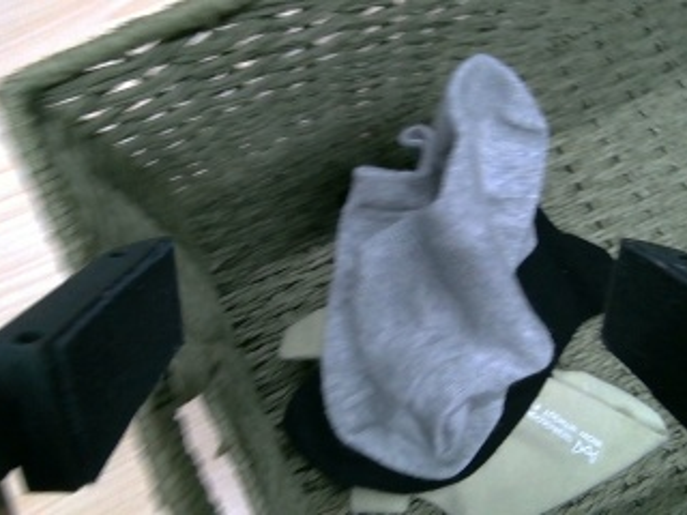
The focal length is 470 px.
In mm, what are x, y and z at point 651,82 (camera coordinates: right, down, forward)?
(160, -91, 234)

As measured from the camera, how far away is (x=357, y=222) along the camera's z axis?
0.172 meters

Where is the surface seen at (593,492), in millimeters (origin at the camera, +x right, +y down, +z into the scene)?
(112, 105, 202)

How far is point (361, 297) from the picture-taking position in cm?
17.5

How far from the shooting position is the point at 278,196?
231mm

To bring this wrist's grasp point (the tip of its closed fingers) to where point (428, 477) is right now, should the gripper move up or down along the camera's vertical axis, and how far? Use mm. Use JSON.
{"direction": "down", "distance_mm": 80}

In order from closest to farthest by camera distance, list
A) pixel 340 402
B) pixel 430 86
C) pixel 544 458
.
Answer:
pixel 340 402 → pixel 544 458 → pixel 430 86

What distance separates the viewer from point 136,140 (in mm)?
160

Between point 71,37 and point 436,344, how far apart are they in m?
0.248

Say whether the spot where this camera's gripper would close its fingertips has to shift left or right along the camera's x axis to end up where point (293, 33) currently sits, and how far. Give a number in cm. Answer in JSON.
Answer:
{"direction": "left", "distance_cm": 3.0}

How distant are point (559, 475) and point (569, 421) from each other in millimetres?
23

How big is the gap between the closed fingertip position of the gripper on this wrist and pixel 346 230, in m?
0.064

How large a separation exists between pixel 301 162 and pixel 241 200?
3.5 cm

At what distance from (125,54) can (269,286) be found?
124 millimetres

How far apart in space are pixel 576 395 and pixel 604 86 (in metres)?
0.156

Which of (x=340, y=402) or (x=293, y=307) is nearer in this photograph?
(x=340, y=402)

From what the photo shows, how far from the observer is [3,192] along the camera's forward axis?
24.2cm

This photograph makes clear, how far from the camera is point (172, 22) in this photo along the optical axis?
12.1cm

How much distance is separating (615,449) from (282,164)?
0.651 ft

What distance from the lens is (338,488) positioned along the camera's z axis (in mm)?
209

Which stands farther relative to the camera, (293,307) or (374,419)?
(293,307)

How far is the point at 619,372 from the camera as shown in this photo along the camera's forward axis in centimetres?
21.4

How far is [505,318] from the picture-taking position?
16.4cm

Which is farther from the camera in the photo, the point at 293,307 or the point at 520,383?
the point at 293,307

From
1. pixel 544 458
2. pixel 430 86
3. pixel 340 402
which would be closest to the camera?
pixel 340 402

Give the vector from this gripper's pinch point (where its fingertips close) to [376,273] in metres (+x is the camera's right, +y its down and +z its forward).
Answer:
(-0.002, 0.004, 0.062)

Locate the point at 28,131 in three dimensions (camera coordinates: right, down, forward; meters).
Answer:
(-0.078, -0.031, 0.118)
